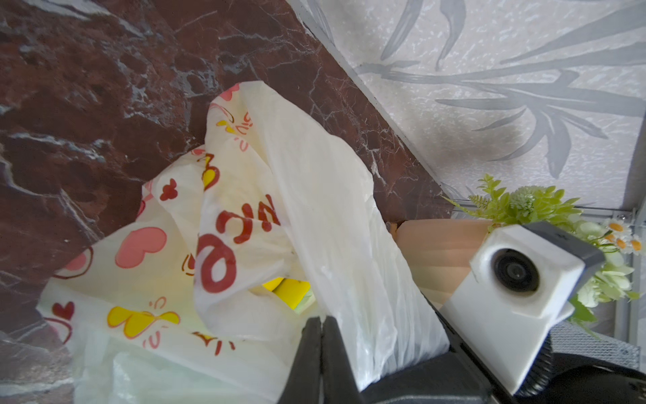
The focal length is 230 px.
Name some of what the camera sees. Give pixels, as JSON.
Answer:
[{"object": "plastic bag", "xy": [332, 216]}, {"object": "yellow banana", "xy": [292, 293]}]

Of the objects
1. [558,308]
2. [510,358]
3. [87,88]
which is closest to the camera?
[558,308]

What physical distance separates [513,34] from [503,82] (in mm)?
81

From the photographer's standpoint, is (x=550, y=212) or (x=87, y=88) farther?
(x=550, y=212)

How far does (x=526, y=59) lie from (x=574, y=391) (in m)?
0.381

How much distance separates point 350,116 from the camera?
0.419 m

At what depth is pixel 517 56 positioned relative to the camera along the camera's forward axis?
0.326m

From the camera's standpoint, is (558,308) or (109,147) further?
(109,147)

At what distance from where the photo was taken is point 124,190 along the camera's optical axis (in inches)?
8.78

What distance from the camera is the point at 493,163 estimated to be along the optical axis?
56.2 centimetres

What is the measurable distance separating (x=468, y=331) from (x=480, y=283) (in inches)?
1.45

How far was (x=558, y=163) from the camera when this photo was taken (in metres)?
0.487

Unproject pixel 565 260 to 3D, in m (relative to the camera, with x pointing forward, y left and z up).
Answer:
(0.097, -0.105, -0.024)

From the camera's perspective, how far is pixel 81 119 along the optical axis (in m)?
0.202

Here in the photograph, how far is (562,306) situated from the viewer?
0.330 ft

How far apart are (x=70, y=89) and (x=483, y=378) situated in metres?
0.365

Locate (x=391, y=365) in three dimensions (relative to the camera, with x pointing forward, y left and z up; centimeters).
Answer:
(10.9, -3.4, -7.4)

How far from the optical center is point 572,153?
449 mm
